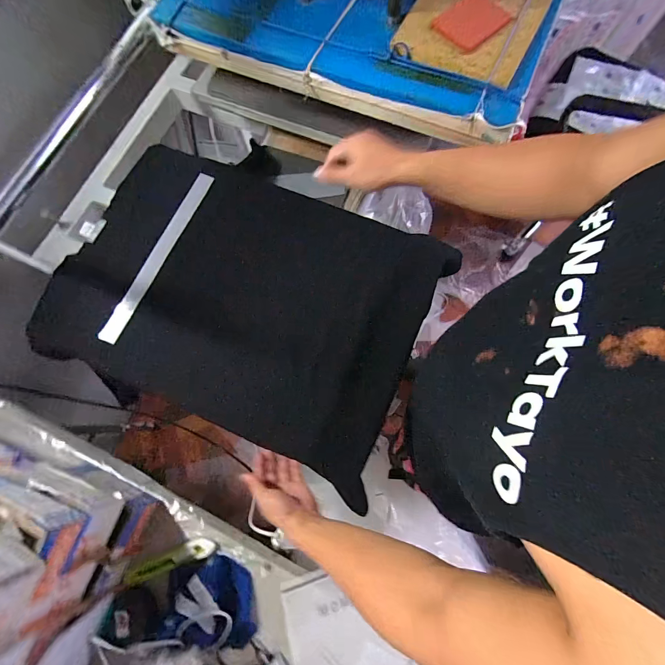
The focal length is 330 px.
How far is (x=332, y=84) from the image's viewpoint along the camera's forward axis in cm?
51.4

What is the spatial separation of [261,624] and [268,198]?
71.6 centimetres

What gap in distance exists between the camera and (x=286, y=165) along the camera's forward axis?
0.715 metres

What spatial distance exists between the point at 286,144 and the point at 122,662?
3.177ft

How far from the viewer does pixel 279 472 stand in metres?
0.588

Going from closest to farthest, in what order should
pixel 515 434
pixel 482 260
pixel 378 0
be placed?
1. pixel 515 434
2. pixel 378 0
3. pixel 482 260

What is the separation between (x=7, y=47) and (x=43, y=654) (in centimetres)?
115.0

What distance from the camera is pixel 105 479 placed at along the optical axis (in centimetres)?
56.4

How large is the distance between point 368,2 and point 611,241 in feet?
1.768

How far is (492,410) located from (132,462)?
139.1 cm

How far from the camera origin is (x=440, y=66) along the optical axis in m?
0.482

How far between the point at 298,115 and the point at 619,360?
657mm

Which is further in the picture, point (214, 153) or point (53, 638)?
point (214, 153)

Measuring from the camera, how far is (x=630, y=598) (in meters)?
0.145

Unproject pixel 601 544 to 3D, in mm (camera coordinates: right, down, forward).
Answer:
(133, 105, 164)

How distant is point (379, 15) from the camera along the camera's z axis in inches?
19.89

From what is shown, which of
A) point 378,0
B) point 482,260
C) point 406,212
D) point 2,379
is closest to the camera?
point 378,0

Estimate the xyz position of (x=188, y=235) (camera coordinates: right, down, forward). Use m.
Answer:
(-0.250, -0.170, 0.576)

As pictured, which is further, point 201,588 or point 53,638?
point 201,588

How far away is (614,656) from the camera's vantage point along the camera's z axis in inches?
5.79

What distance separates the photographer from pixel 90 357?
1.682 ft

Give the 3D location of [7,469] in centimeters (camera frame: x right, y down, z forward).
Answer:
(-47.3, 19.9, 48.2)

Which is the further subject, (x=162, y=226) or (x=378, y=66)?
(x=162, y=226)
